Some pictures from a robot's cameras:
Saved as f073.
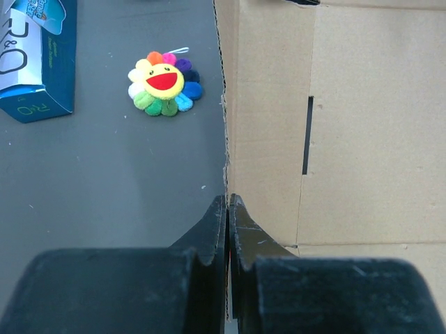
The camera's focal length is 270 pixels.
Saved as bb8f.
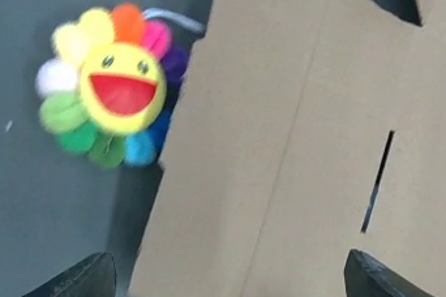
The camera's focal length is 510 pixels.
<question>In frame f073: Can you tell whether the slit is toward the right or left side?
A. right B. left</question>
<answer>A. right</answer>
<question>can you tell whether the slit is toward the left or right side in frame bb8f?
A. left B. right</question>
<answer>B. right</answer>
